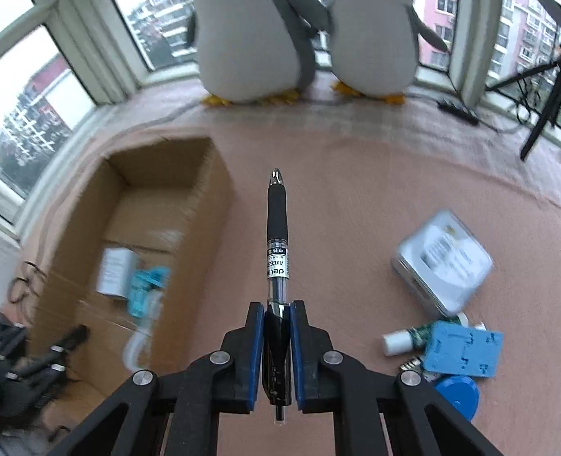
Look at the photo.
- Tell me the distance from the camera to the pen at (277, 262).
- Approx. 0.120 metres
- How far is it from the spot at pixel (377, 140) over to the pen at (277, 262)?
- Approx. 0.216 metres
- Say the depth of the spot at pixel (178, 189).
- Approx. 0.264 metres
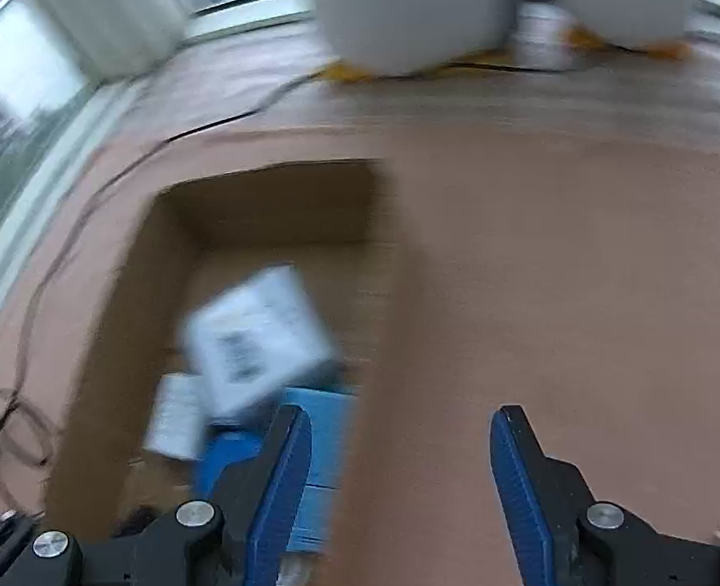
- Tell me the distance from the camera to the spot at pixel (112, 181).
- Approx. 0.464 metres
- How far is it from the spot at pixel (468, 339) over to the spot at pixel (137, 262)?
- Approx. 0.203 metres
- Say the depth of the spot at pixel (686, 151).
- Approx. 0.257 metres
